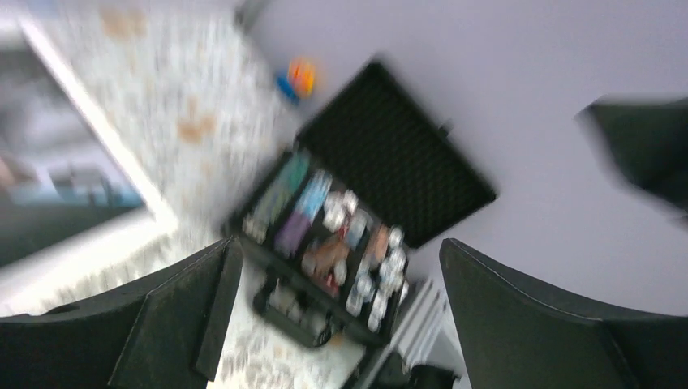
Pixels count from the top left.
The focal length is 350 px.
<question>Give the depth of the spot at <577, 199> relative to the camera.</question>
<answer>60.0 centimeters.</answer>
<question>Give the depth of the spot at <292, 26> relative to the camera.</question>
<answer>73.9 centimeters.</answer>
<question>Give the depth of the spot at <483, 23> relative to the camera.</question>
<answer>56.4 centimeters.</answer>
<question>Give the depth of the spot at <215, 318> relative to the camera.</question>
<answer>11.7 centimeters.</answer>
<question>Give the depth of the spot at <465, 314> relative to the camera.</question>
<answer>11.8 centimeters.</answer>
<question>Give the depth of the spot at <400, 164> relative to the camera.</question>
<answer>62.5 centimeters.</answer>
